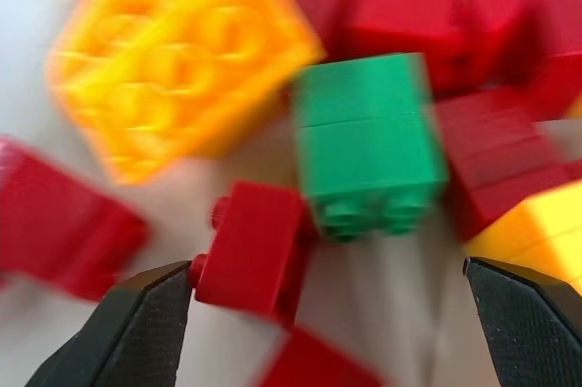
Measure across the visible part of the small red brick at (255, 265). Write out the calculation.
Real size ≈ 3.1 cm
Opposite edges: (242, 310), (279, 187)
Size in the image = √((279 − 242)² + (310 − 187)²) = 128 px
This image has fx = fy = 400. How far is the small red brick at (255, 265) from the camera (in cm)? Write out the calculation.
Depth = focal length × real size ÷ size in the image = 400 × 3.1 ÷ 128 = 9.7 cm
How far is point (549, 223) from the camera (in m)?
0.089
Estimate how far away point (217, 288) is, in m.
0.093
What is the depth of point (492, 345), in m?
0.090
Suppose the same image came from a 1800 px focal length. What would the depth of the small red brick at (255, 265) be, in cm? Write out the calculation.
Depth = focal length × real size ÷ size in the image = 1800 × 3.1 ÷ 128 = 43.6 cm
